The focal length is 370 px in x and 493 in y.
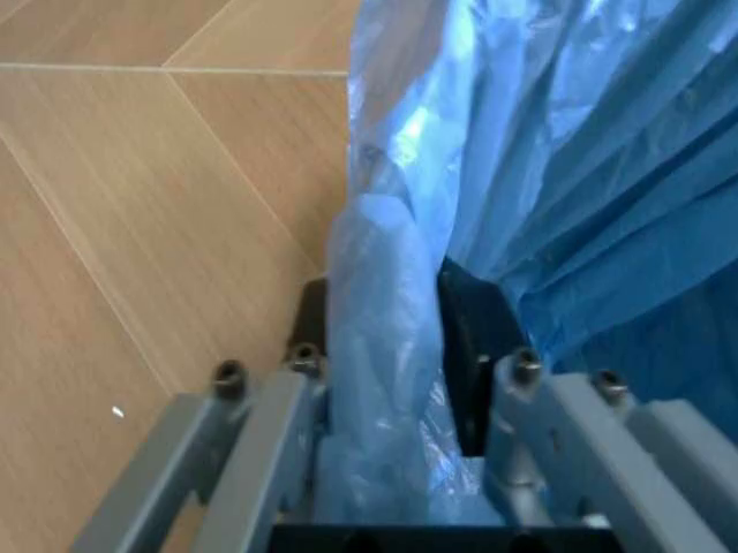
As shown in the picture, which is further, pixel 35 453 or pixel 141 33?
pixel 141 33

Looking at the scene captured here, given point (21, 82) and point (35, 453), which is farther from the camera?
point (21, 82)

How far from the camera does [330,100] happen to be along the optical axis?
1.168 feet

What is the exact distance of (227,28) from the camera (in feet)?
1.20

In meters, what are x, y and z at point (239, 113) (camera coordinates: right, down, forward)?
(-0.118, -0.116, 0.348)

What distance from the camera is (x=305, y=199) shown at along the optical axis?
335mm

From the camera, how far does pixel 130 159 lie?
33.2 cm

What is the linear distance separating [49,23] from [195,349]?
0.934ft

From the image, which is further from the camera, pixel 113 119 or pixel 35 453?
pixel 113 119

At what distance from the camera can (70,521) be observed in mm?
276

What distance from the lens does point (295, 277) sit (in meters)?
0.32

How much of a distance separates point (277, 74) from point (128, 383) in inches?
9.57

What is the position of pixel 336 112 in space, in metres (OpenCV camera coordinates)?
(-0.028, -0.118, 0.354)

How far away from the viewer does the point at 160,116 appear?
0.34 metres

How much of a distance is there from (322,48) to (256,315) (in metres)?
0.21

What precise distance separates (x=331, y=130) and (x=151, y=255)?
0.584ft

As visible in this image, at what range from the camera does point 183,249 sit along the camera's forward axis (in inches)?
12.58

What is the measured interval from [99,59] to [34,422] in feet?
0.81

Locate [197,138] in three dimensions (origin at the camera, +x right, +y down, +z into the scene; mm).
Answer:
(-154, -96, 340)

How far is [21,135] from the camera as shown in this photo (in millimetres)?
330

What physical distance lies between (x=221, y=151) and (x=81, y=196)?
123 millimetres
